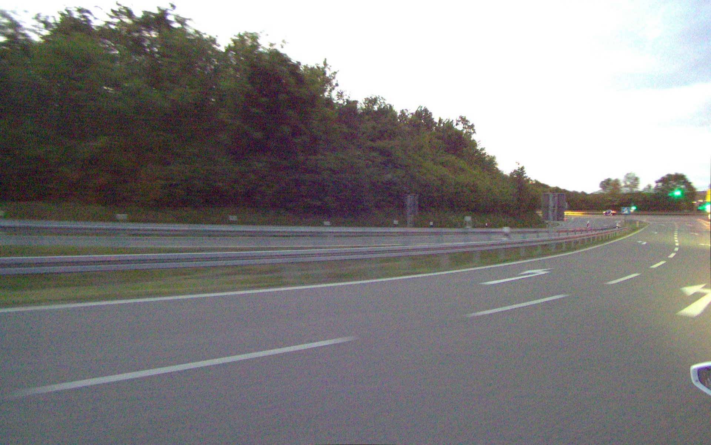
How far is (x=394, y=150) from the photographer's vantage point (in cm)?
3432

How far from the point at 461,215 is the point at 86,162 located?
33.5 meters

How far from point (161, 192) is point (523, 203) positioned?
5184 cm

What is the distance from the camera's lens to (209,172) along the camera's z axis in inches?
878

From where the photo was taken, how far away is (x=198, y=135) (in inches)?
961

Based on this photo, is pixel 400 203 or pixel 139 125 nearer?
pixel 139 125

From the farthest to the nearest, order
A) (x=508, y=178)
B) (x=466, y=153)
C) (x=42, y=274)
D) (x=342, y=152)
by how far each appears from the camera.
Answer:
1. (x=508, y=178)
2. (x=466, y=153)
3. (x=342, y=152)
4. (x=42, y=274)

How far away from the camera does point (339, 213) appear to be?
28.1 meters

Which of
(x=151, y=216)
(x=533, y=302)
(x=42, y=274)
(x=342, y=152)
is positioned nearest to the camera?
(x=533, y=302)

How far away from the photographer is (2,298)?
6.95 m

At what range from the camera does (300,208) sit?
1015 inches

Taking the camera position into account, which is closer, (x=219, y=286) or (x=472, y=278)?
(x=219, y=286)

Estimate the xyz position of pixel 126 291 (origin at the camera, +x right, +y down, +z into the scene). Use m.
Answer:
(-5.13, 1.40, 8.06)

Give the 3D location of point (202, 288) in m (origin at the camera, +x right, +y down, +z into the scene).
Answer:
(-3.65, 1.43, 8.56)

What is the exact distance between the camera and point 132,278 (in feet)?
29.6

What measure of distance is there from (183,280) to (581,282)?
10.4 metres

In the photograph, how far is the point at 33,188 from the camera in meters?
19.5

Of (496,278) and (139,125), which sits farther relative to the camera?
(139,125)

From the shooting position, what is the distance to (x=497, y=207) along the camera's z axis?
164 feet

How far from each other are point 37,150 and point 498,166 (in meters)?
65.3

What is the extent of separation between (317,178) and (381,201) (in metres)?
7.62

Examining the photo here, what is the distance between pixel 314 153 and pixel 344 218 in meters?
5.30

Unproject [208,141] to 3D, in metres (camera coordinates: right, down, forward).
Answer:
(-9.42, -5.06, 22.90)
